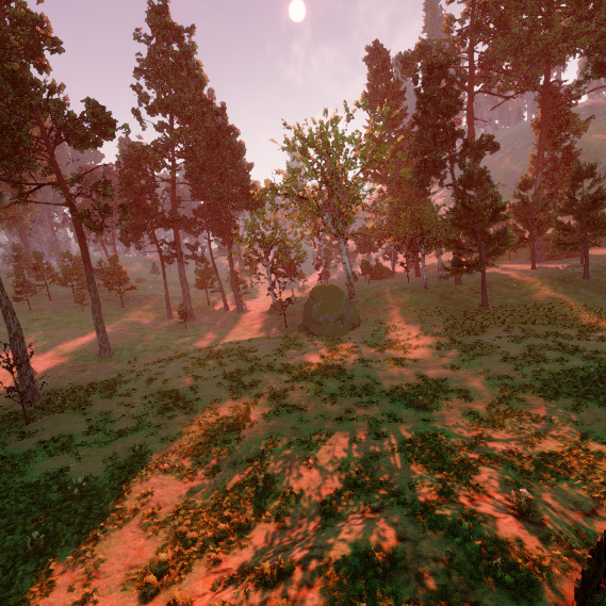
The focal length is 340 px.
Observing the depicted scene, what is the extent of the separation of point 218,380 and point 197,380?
6.16 ft

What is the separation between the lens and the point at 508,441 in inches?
595

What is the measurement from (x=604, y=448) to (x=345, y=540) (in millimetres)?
11698

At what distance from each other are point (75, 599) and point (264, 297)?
2228 inches

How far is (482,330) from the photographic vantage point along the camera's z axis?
3089 cm

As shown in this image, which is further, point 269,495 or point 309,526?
point 269,495

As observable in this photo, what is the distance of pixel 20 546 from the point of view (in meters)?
12.1

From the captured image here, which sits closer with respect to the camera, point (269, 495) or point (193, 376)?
point (269, 495)

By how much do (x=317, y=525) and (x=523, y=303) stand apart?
32353 mm

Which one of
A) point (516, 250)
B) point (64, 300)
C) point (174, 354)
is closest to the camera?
point (174, 354)

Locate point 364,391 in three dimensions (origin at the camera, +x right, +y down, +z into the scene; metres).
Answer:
(3.97, 5.73, 21.97)

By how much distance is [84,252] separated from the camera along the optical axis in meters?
33.8

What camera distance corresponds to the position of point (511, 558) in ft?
28.4

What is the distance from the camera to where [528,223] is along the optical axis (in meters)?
42.7

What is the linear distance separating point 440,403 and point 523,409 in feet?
13.1

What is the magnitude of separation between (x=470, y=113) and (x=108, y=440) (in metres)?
60.3

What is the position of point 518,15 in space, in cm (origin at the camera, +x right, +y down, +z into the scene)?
(2728, -3648, 4407)

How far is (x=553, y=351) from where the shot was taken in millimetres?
23824

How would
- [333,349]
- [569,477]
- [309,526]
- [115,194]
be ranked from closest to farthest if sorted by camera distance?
1. [309,526]
2. [569,477]
3. [333,349]
4. [115,194]

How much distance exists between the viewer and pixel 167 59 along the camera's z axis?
4762 centimetres

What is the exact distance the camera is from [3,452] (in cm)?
1884

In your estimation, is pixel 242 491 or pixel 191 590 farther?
pixel 242 491

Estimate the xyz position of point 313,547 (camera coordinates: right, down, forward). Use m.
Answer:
(0.29, 6.90, 9.50)
